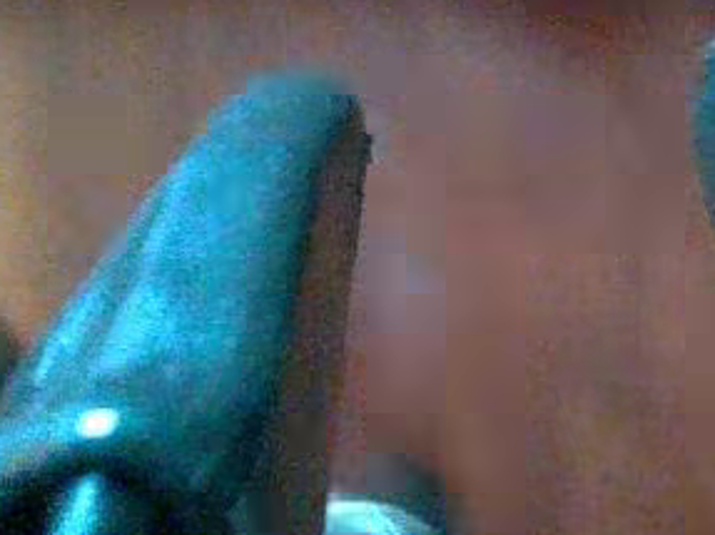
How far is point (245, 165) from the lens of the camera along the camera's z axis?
0.238 ft

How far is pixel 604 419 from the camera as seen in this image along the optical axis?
659 mm

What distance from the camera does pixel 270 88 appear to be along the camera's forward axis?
0.08 m

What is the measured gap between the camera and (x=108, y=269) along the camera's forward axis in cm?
6.7

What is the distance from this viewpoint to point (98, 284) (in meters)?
0.07

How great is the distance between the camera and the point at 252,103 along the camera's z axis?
8.1cm

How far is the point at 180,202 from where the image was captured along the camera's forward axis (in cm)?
6.9

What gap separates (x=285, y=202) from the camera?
70mm

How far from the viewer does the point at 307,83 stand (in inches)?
3.38
